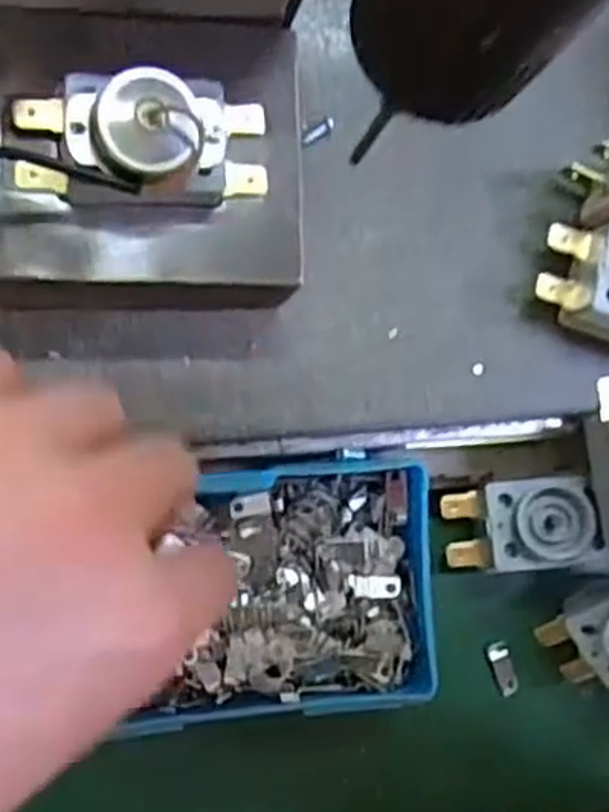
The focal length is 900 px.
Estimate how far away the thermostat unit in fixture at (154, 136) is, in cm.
21.2
